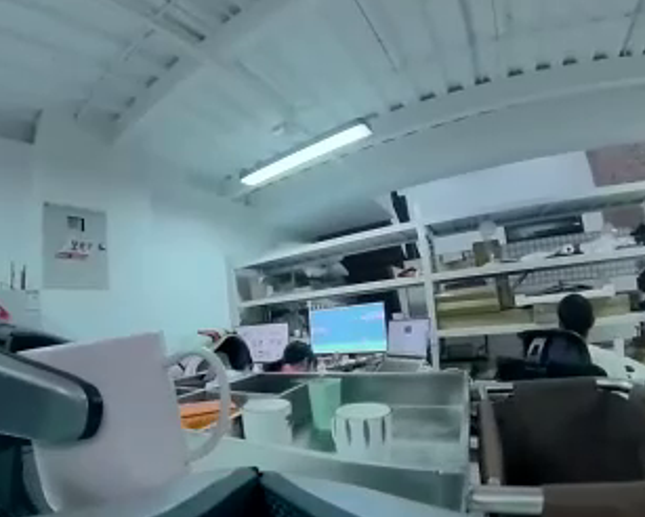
Input: What's the distance from my viewpoint to the spot at pixel [112, 177]? Round it. Write numbers in words.
Output: Two hundred eleven centimetres
Input: How far is the spot at pixel [101, 381] from me, looking through this camera? Round it. Write numbers in words.
Output: Ten centimetres
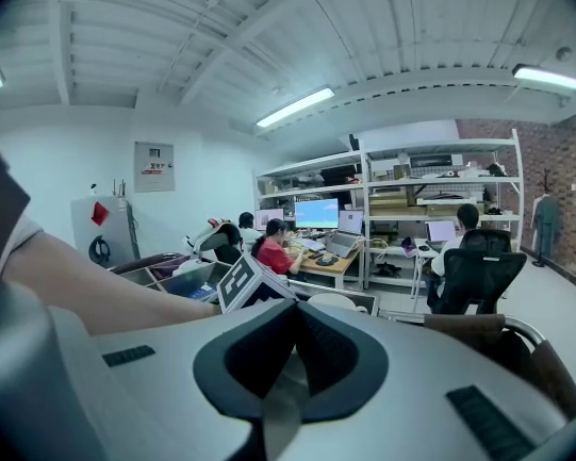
Input: What's the distance from my viewpoint to the spot at pixel [250, 272]? Round it. Write numbers in words.
Output: Eighteen centimetres
Input: How far is the spot at pixel [249, 159] from me, looking through this camera? Round it. Write numbers in words.
Output: Two hundred ninety centimetres
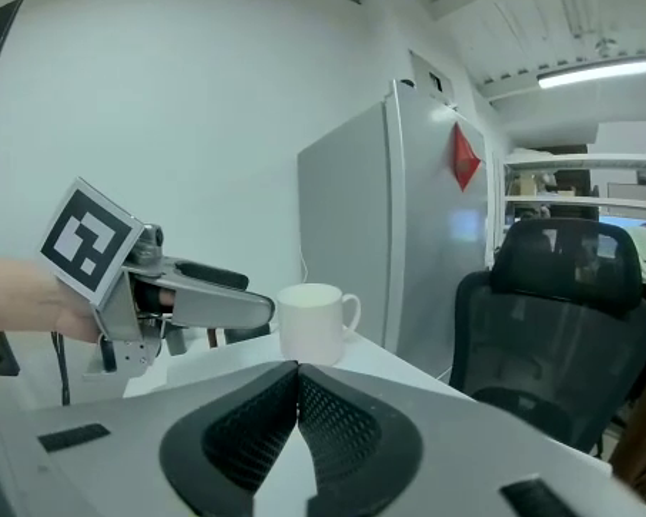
Input: What's the distance from my viewpoint to the spot at pixel [377, 314]? Round it. Write numbers in words.
Output: Fifty-seven centimetres
Input: How far is the spot at pixel [385, 160] from me, looking through this camera? Round it. Write numbers in words.
Output: Forty-eight centimetres
